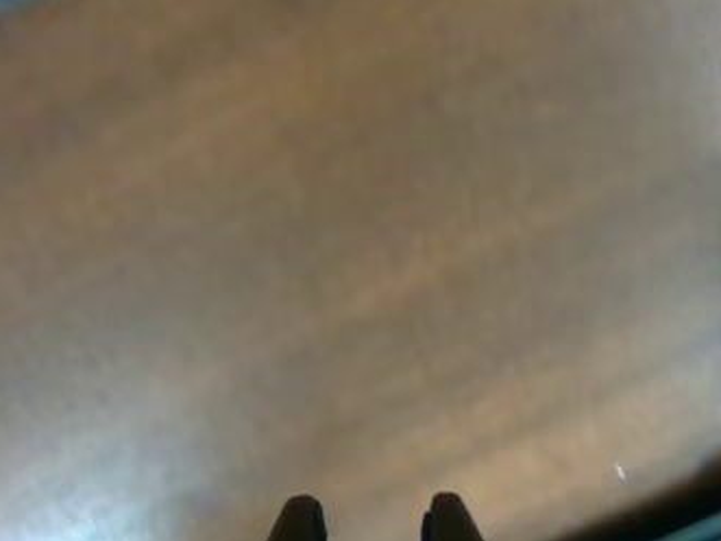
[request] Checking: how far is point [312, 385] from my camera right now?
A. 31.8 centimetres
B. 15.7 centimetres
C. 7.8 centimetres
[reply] A
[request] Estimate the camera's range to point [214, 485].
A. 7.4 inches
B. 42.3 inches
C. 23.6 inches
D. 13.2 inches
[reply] D
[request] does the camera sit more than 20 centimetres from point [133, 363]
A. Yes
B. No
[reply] A
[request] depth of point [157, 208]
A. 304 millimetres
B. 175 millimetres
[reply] A
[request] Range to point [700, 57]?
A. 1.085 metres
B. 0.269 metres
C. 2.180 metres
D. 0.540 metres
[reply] B
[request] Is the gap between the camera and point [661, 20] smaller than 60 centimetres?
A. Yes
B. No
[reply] A
